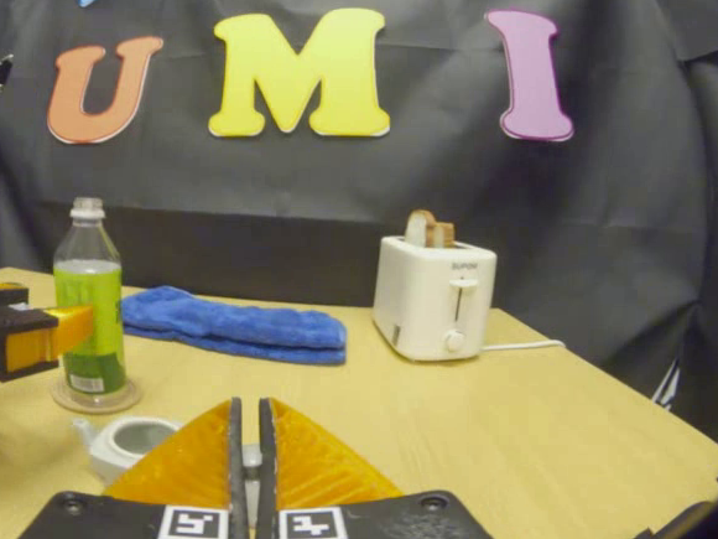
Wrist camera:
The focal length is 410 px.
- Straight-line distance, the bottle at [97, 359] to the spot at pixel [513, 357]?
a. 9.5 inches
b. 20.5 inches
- b
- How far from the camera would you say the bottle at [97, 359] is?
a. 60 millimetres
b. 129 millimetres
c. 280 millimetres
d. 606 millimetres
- c
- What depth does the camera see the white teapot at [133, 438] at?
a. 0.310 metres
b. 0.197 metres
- b
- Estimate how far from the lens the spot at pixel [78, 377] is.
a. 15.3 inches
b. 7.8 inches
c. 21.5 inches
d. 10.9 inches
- d
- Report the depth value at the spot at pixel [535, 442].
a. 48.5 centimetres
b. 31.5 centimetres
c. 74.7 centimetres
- b
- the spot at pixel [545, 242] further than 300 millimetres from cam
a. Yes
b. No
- a
